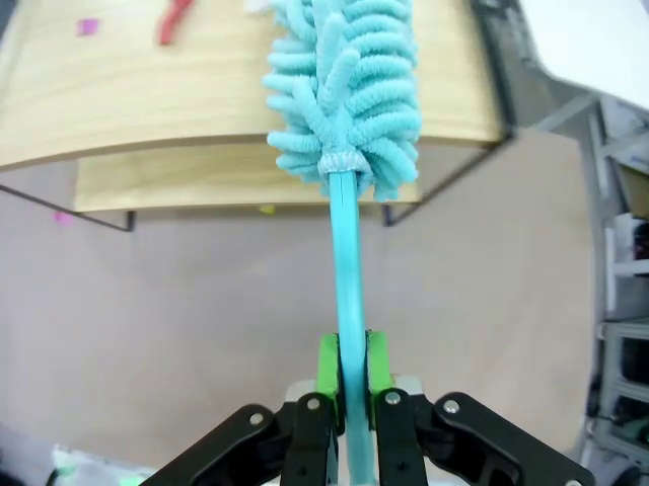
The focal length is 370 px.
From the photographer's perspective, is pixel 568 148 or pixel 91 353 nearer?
pixel 91 353

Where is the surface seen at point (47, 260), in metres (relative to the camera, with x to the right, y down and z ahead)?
(-0.487, 0.021, 0.506)

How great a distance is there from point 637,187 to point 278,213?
213.7cm

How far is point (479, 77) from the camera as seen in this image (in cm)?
20.9

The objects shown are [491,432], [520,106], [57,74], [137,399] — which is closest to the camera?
[491,432]

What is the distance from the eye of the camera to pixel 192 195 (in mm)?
369

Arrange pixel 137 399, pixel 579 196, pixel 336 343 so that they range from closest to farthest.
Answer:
pixel 336 343 → pixel 137 399 → pixel 579 196

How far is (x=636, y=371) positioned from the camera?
1300mm

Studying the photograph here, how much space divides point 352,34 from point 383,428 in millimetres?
145

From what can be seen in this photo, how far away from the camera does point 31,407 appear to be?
47.7 cm

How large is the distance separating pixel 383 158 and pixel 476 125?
10.6 cm

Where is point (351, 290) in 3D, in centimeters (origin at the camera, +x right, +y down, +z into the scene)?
(0.8, 1.5, 13.0)

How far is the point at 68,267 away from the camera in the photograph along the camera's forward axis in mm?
508

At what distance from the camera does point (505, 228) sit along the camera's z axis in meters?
0.557

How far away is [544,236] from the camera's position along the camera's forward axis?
56.0 centimetres

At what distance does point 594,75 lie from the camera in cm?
62.0

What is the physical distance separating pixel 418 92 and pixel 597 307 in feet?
6.519

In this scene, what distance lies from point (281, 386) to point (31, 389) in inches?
18.91

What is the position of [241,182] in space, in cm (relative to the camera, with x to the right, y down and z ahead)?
(-9.1, -6.9, 37.4)

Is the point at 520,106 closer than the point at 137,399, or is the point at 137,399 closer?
the point at 137,399

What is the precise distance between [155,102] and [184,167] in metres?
0.187

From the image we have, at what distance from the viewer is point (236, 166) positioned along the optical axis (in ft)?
1.232

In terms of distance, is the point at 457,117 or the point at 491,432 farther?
the point at 457,117
